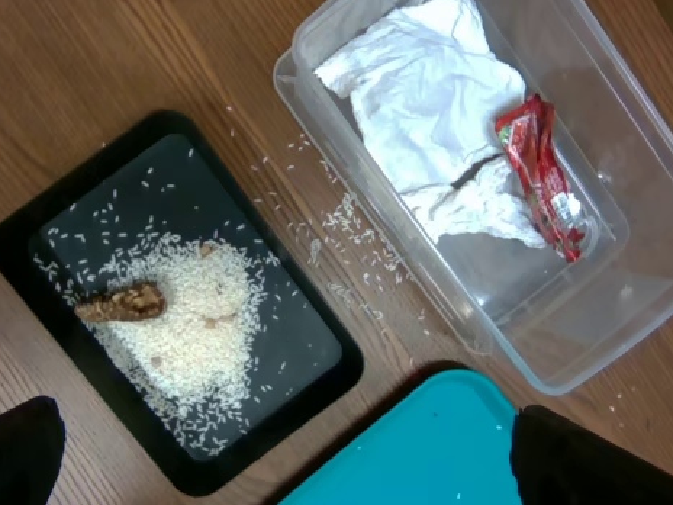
Let me know the depth of the spot at (308, 288).
A: 8.1 inches
B: 4.0 inches
C: 16.2 inches
Answer: C
Depth reading at the spot at (517, 238)?
A: 7.8 inches
B: 16.7 inches
Answer: B
What's the depth of the spot at (422, 364) in this frame?
A: 36.5 inches
B: 17.1 inches
Answer: B
Depth to the spot at (100, 200), please.
A: 4.5 inches
B: 8.2 inches
C: 2.5 inches
D: 14.8 inches
Answer: D
In this picture, how far from the camera is the spot at (370, 52)?
A: 7.6 inches
B: 15.3 inches
C: 3.8 inches
Answer: B
What's the 3D distance the spot at (100, 200) to the spot at (422, 364)?
A: 7.6 inches
B: 12.4 inches
Answer: B
How far off is the spot at (271, 465) from whoever took this picture?
A: 16.3 inches
B: 2.3 inches
C: 8.4 inches
D: 4.4 inches
Answer: A
Is the spot at (403, 185) more distant from the camera than 31 inches?
A: No
B: Yes
Answer: A
